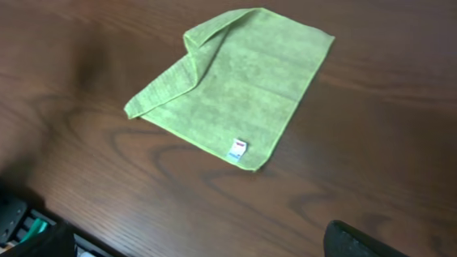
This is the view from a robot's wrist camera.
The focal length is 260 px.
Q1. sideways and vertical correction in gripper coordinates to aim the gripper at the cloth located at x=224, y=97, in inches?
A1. Move the gripper 1.9 inches to the right and 1.8 inches down.

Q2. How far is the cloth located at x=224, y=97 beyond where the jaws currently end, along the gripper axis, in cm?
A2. About 38.2 centimetres along the axis.

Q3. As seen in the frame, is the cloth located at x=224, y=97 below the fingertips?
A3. No.

